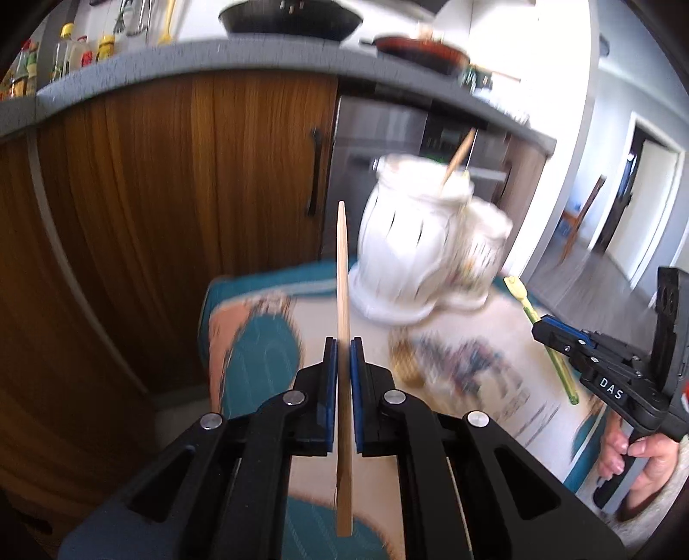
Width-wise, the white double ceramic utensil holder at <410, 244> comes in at 9.5 cm.
